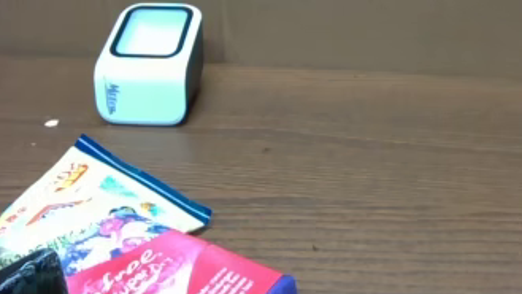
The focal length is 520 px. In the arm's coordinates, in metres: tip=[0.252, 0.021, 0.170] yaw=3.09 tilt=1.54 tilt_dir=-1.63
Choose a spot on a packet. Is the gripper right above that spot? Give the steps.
Packet: at (91, 188)
Spot straight below the gripper: below the image
Error right in the image ≈ -0.149 m
Error up in the image ≈ 0.214 m
Image right, in the arm's axes = (cos(yaw), sin(yaw)) = (cos(3.09), sin(3.09)) = (-0.999, 0.052)
Image up, in the arm's axes = (-sin(yaw), cos(yaw)) = (-0.052, -0.999)
Move = error right · image right + error up · image up = -0.149 · (-0.999, 0.052) + 0.214 · (-0.052, -0.999) = (0.138, -0.222) m
New position = tip + move = (0.252, 0.021) + (0.138, -0.222) = (0.390, -0.201) m
Length of the move = √(0.138² + (-0.222)²) = 0.261 m
Lined up (within 0.02 m)? 0.261 ≥ 0.02, so no
